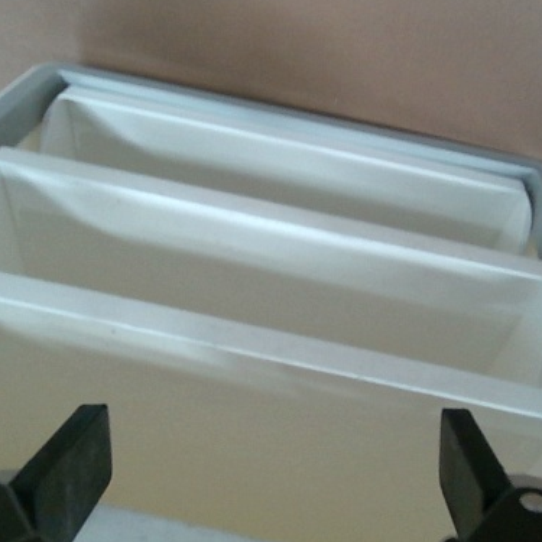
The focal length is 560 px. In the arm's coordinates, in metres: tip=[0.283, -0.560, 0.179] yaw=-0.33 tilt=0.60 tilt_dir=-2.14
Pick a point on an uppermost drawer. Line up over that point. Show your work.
Uppermost drawer: at (191, 532)
Going straight down, the gripper lands at: (295, 352)
Error right in the image ≈ -0.020 m
Error up in the image ≈ -0.012 m
Image right, in the arm's axes = (cos(yaw), sin(yaw)) = (cos(-0.33), sin(-0.33)) = (0.946, -0.324)
Image up, in the arm's axes = (-sin(yaw), cos(yaw)) = (0.324, 0.946)
Move = error right * image right + error up * image up = -0.020 * (0.946, -0.324) + (-0.012) * (0.324, 0.946) = (-0.023, -0.005) m
Goal = tip + move = (0.283, -0.560) + (-0.023, -0.005) = (0.260, -0.565) m
Distance to move = sqrt((-0.023)^2 + (-0.005)^2) = 0.024 m
Lined up before the move (within 0.02 m)? 0.024 >= 0.02, so no
